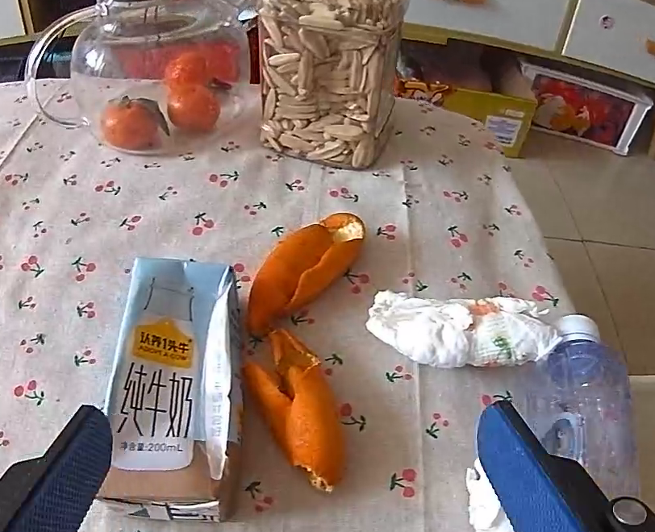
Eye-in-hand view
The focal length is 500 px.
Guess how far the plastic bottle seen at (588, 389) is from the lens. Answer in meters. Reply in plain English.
The estimated depth of the plastic bottle seen at (588, 389) from the camera is 0.219 m.
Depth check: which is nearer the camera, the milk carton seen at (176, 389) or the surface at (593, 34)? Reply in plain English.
Out of the milk carton seen at (176, 389) and the surface at (593, 34), closest to the camera is the milk carton seen at (176, 389).
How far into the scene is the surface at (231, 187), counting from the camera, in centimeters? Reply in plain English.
Along the camera's viewing axis, the surface at (231, 187) is 31.6 cm out.
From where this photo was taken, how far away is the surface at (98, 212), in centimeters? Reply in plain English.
The surface at (98, 212) has a depth from the camera of 29.4 cm.
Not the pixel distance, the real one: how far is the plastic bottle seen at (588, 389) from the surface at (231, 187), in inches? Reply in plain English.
The straight-line distance between the plastic bottle seen at (588, 389) and the surface at (231, 187) is 9.6 in.
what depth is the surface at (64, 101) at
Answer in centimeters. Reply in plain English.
The z-distance from the camera to the surface at (64, 101) is 37.3 cm.
